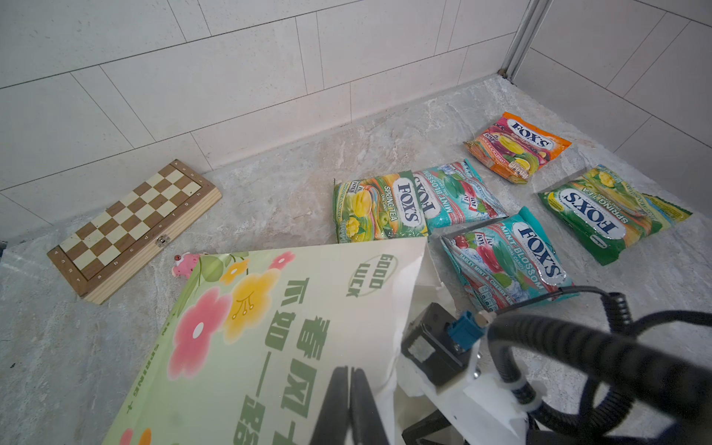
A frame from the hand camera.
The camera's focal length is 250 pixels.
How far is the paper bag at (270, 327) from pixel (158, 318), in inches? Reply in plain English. Roughly 12.2 inches in a straight line.
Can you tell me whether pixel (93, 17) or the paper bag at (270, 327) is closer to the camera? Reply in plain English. Closer: the paper bag at (270, 327)
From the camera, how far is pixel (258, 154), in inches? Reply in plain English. About 21.4 inches.
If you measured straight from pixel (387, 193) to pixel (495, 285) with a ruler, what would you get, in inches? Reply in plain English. My estimate is 8.1 inches.
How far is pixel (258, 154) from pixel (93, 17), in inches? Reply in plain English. Somewhere around 10.9 inches.
